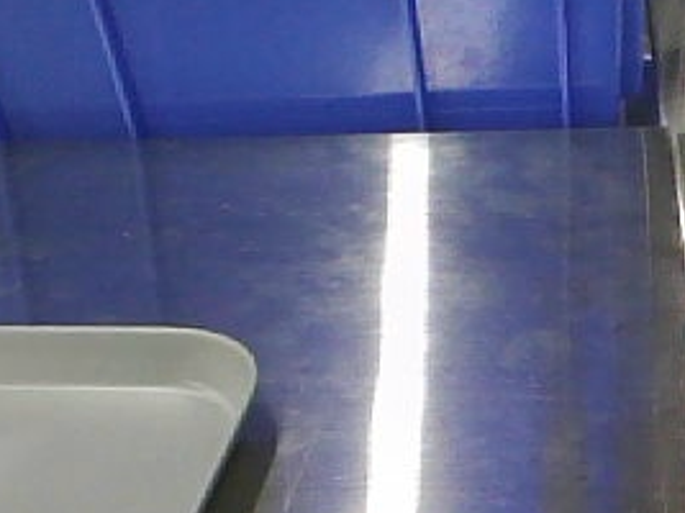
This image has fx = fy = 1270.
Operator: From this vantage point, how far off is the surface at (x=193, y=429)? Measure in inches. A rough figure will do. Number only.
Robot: 15
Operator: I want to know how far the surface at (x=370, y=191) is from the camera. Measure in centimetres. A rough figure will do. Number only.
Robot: 50
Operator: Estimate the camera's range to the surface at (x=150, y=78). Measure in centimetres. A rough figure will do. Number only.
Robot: 57
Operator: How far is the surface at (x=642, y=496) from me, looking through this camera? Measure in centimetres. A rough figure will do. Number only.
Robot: 32
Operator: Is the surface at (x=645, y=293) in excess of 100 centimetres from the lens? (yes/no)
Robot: No
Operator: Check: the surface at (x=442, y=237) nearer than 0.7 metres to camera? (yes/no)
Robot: Yes
